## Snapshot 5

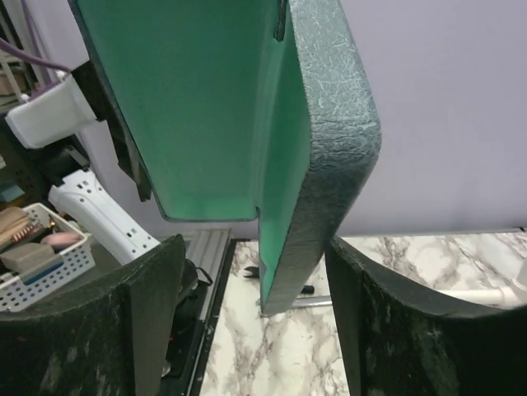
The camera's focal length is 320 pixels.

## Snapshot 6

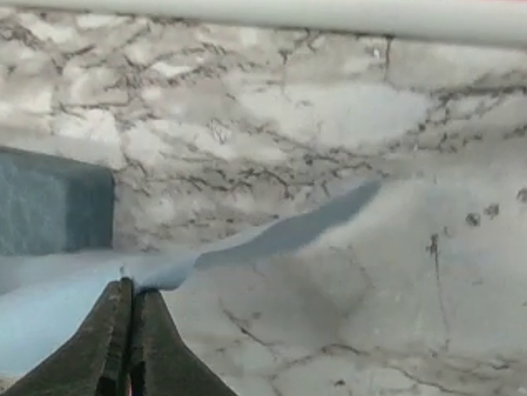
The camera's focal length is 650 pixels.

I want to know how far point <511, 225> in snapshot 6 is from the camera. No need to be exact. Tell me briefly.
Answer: Around 238 mm.
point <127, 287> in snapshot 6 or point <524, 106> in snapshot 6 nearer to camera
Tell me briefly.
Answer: Point <127, 287> in snapshot 6 is nearer.
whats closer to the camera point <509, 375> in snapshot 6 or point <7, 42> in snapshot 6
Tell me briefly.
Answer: I'd say point <509, 375> in snapshot 6.
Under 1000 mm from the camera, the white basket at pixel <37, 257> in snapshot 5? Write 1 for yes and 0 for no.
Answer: 1
